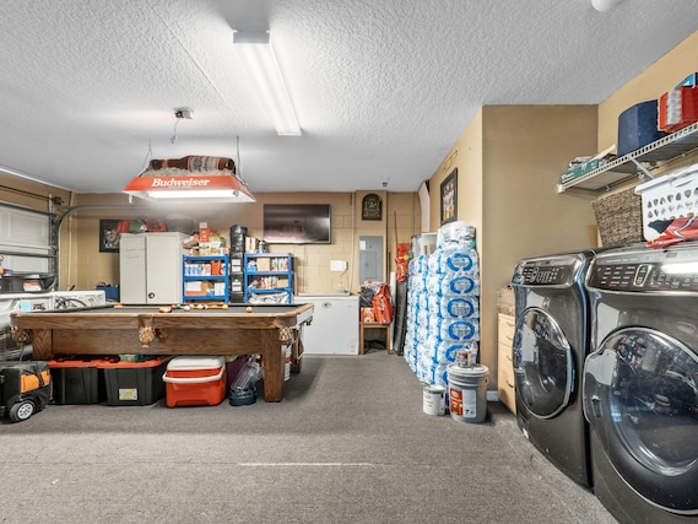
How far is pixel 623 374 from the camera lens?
1323mm

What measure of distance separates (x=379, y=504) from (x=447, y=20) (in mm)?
2550

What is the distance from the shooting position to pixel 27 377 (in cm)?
282

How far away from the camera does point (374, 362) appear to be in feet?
15.8

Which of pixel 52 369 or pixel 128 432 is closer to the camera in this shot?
pixel 128 432

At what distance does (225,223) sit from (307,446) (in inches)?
190

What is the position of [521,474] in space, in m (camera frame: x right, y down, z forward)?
(0.93, 1.14, 1.97)

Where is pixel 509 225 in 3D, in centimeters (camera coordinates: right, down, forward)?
(138, -32, 315)

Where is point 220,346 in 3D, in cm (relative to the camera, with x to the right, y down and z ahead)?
(-107, 71, 311)

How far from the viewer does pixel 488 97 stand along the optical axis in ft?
9.89

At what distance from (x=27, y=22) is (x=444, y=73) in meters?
2.55

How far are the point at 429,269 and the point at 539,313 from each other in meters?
1.78

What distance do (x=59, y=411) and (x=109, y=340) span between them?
0.61 m

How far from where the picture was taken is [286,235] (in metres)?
6.28

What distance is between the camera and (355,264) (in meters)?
6.27

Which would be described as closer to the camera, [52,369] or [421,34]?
[421,34]

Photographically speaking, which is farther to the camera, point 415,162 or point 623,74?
point 415,162

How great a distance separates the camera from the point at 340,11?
2.02 m

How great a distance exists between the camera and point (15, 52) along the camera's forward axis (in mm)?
2394

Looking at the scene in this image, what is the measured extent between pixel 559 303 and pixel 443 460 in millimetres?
1111

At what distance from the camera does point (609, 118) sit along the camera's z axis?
298 centimetres

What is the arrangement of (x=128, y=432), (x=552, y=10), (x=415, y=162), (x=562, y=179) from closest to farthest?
(x=552, y=10)
(x=128, y=432)
(x=562, y=179)
(x=415, y=162)

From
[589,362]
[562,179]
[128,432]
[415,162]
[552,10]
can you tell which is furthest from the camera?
[415,162]
